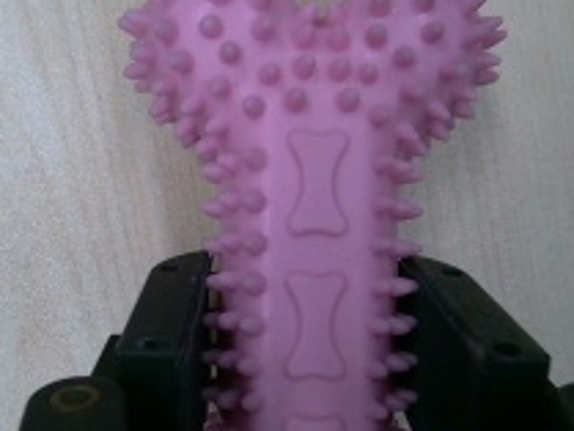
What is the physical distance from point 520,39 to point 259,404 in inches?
3.50

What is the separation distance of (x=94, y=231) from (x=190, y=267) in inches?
1.27

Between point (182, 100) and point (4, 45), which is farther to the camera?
point (4, 45)

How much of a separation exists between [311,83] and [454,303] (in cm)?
3.4

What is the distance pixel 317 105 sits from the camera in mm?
79

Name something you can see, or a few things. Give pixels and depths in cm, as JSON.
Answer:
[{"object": "pink spiky rubber bone-shaped toy", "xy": [317, 240], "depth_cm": 7.7}]

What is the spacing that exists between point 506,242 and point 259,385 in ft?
0.213

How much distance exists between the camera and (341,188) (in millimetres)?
78

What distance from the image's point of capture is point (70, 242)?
11.2cm

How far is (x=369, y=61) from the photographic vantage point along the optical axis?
0.259ft

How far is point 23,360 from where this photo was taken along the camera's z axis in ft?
0.359

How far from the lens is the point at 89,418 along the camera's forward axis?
0.061 meters

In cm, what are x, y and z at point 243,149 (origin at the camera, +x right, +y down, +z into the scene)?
(-0.6, -0.9, 7.9)

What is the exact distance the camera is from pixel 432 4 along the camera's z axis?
8.0cm

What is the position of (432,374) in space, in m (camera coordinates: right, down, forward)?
(0.019, 0.021, 0.079)

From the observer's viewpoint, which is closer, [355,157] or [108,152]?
[355,157]

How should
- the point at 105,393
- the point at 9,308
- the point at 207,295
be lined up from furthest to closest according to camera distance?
1. the point at 9,308
2. the point at 207,295
3. the point at 105,393

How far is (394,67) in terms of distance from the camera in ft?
0.262
